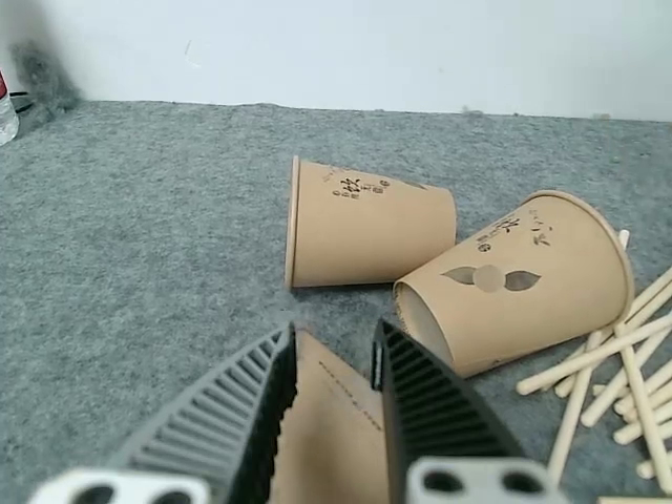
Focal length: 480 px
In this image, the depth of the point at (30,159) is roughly 340 millimetres.
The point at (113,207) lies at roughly 292 millimetres from the camera.
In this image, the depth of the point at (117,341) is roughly 220 millimetres.
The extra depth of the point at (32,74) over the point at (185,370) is 192 millimetres.
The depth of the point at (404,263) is 220 millimetres.
